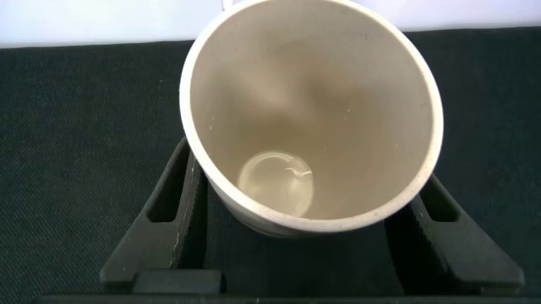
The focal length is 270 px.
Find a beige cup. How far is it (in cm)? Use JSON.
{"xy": [310, 104], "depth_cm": 13.0}
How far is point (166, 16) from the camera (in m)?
0.206
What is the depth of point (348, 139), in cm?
12.3
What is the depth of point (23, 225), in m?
0.174
